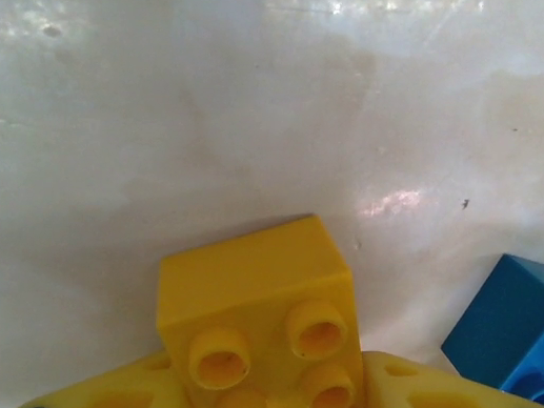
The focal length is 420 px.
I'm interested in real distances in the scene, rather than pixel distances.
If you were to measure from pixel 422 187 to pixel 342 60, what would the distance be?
3.2 cm

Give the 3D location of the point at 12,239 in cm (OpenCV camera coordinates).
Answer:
(-4.5, 0.6, 7.1)

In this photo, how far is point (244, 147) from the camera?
73 mm

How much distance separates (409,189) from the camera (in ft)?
0.278

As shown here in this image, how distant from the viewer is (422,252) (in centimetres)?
9.3

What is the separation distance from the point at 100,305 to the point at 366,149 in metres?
0.060

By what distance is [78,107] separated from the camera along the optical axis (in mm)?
65

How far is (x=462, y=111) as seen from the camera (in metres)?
0.079

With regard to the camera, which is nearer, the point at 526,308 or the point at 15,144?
the point at 15,144

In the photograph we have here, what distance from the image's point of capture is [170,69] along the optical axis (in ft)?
0.213

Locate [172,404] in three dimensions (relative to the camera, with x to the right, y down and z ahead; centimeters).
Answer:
(-1.6, 3.2, 6.6)

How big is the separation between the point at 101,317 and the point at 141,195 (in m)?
0.028

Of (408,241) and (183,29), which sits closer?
(183,29)

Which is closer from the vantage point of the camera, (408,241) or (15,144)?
(15,144)

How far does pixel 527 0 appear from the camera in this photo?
0.237 ft

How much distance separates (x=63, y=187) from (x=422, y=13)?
0.067 metres

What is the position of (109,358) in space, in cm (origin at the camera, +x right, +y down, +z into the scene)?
(-3.4, 3.3, 8.7)

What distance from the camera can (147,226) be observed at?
76mm

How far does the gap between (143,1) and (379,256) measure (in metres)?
0.066

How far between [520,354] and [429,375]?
0.030m

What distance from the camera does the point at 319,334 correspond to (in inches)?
2.67
